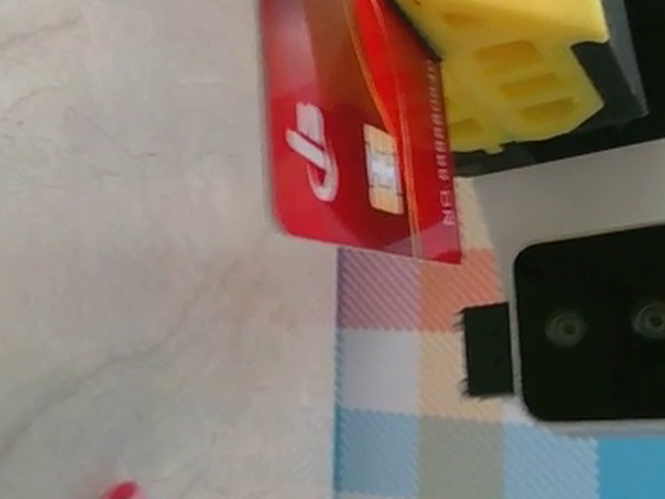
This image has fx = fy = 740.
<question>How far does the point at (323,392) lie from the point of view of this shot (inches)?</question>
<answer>29.0in</answer>
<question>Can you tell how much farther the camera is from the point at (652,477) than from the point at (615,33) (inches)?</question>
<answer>23.7in</answer>
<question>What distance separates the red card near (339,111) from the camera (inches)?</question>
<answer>3.5in</answer>
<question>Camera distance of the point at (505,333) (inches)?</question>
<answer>6.9in</answer>
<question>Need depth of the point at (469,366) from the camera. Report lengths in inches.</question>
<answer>7.0in</answer>
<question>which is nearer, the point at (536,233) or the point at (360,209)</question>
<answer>the point at (360,209)</answer>
